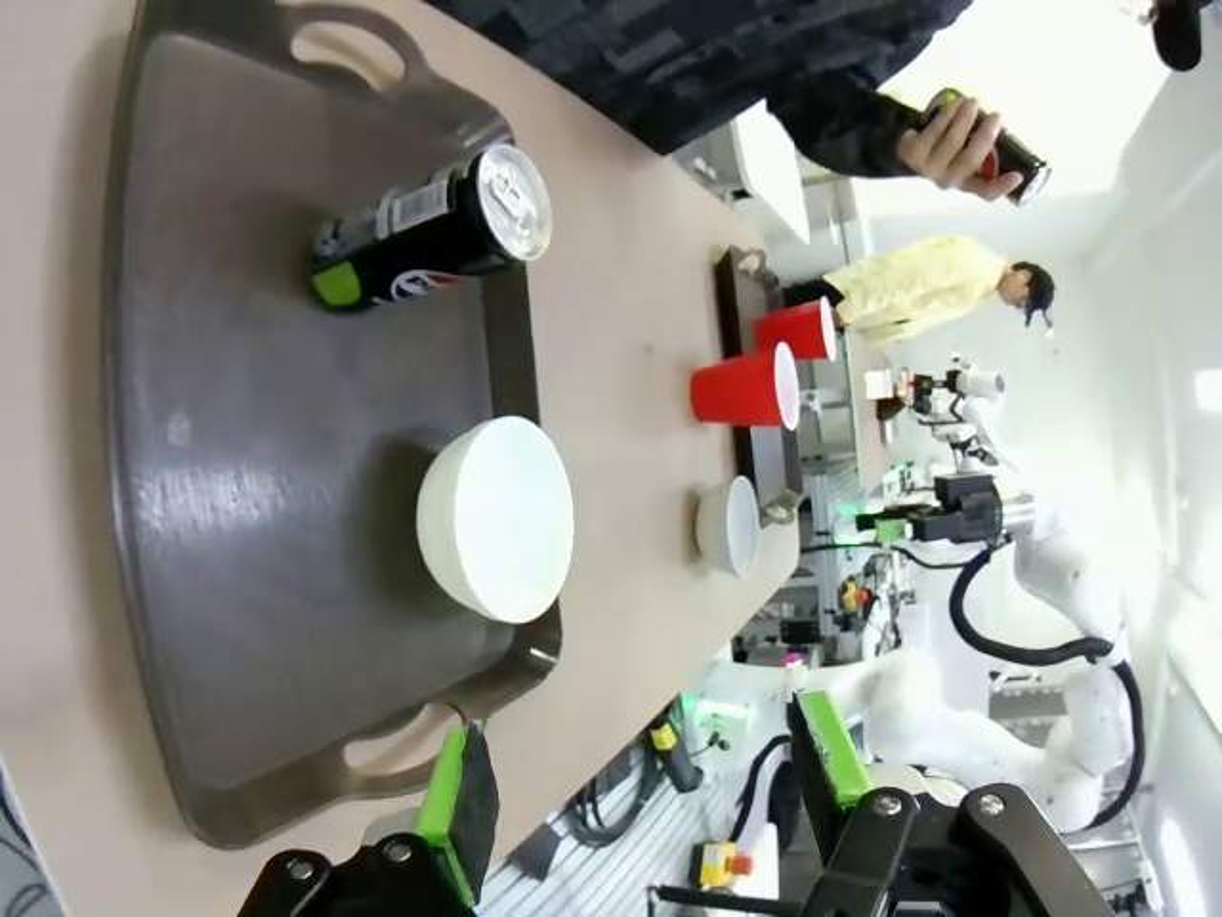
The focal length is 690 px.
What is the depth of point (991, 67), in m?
2.626
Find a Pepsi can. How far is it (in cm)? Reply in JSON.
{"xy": [436, 214], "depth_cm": 27.5}
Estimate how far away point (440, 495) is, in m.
0.345
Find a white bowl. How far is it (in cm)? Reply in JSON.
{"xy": [499, 518], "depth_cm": 37.1}
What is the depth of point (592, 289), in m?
0.586
